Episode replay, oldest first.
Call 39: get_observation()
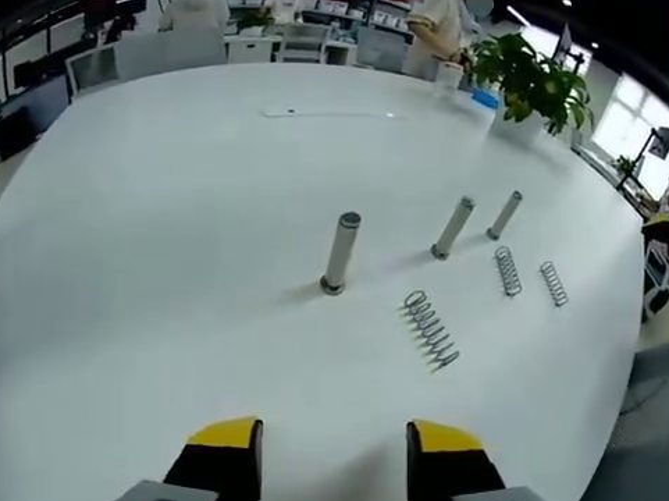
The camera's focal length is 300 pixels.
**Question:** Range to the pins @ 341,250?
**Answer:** The depth is 16.3 cm.

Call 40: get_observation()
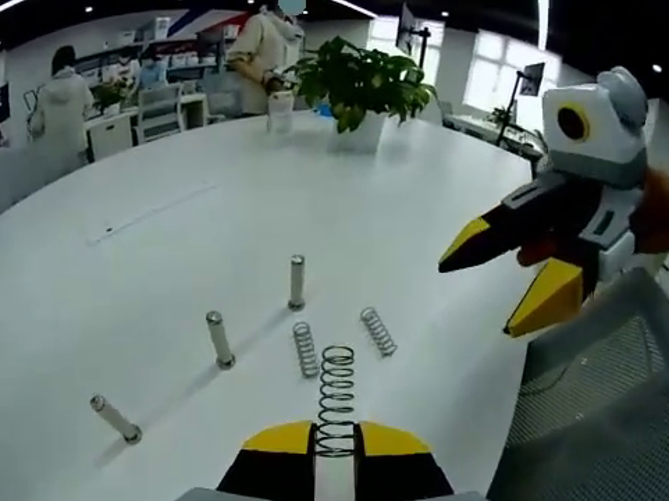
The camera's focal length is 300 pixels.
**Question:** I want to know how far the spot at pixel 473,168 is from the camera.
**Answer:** I'd say 89.0 cm.

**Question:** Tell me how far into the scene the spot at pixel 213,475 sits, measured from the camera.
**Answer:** It's 14.4 cm away.

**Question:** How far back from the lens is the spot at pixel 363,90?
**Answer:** Estimated at 66.6 cm.

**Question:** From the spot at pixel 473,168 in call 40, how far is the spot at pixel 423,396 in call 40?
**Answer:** Straight line: 88.2 cm.

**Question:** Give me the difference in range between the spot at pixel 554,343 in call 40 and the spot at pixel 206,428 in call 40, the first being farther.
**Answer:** About 7.1 cm.

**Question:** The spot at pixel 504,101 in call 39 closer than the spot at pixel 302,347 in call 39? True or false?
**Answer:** False

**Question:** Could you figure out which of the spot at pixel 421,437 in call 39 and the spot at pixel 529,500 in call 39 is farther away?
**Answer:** The spot at pixel 421,437 in call 39, by depth.

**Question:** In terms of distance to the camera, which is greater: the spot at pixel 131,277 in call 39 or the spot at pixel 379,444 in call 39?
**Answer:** The spot at pixel 131,277 in call 39 is farther.

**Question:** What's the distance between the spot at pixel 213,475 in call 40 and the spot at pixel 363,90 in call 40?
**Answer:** Roughly 77.9 cm in a straight line.

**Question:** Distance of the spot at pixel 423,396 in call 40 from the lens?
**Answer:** Depth: 21.5 cm.

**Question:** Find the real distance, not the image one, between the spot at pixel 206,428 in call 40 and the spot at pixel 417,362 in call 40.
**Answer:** Close to 18.9 cm.

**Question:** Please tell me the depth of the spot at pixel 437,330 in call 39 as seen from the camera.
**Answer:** About 18.4 cm.

